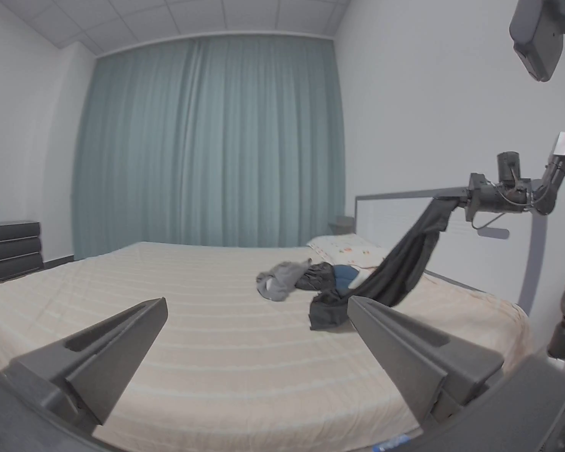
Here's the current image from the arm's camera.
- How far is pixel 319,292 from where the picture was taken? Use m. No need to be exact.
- 0.83m
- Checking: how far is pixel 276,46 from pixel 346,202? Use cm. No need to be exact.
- 202cm
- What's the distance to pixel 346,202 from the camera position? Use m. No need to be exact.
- 2.05m
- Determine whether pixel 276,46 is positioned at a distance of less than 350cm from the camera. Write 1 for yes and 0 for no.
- 1
